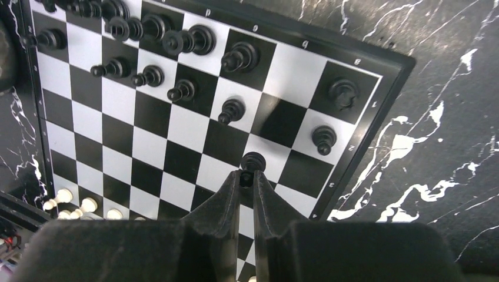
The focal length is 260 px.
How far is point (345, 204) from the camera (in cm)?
20.4
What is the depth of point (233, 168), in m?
0.199
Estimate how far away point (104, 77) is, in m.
0.199
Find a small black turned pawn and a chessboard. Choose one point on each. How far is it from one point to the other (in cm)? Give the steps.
Small black turned pawn: at (323, 135), depth ≈ 16.1 cm
Chessboard: at (144, 148), depth ≈ 21.7 cm
Difference across the image ≈ 13.7 cm
Depth difference = 21.7 - 16.1 = 5.6 cm
Total distance = √(difference across the image² + depth difference²) = √(13.7² + 5.6²) = 14.8 cm
